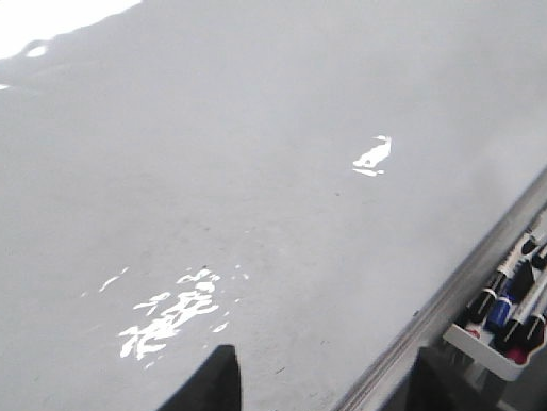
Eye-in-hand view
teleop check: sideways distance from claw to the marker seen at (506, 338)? 0.17 m to the right, approximately.
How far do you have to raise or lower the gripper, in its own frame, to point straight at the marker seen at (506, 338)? The gripper should go 0.19 m down.
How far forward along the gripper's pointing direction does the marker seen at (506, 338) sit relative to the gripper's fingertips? 0.33 m or so.
